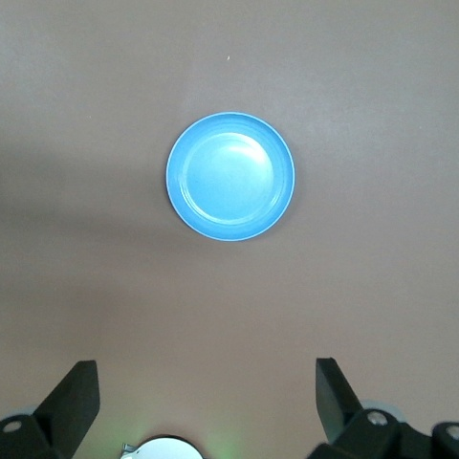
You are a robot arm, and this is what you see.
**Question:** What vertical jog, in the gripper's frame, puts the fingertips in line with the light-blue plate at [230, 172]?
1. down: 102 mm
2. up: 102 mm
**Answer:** 2

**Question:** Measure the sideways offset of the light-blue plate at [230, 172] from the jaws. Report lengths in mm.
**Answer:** right: 14 mm

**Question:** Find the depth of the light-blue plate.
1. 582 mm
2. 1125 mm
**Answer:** 1

